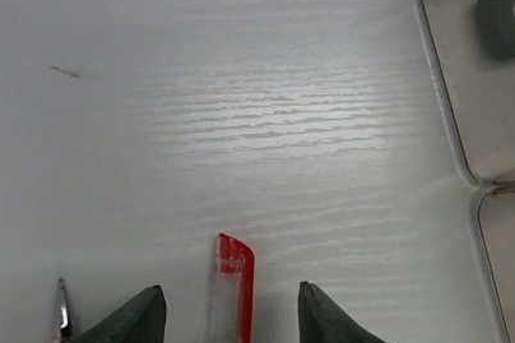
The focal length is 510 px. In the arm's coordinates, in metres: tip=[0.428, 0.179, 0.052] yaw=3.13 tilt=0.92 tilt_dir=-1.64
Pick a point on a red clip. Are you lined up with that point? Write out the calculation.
Red clip: pixel (236, 256)
Spot straight below the gripper: (228, 292)
Gap right in the picture ~ 0.003 m
Gap up in the picture ~ 0.012 m
Picture right, in the arm's axes = (cos(yaw), sin(yaw)) = (cos(3.13), sin(3.13)) = (-1.000, 0.012)
Picture up, in the arm's axes = (-sin(yaw), cos(yaw)) = (-0.012, -1.000)
Move = gap right * picture right + gap up * picture up = 0.003 * (-1.000, 0.012) + 0.012 * (-0.012, -1.000) = (-0.003, -0.012) m
New position = tip + move = (0.428, 0.179) + (-0.003, -0.012) = (0.425, 0.167) m
Length of the move = sqrt((-0.003)**2 + (-0.012)**2) = 0.012 m
Lined up (within 0.02 m)? 0.012 < 0.02, so yes
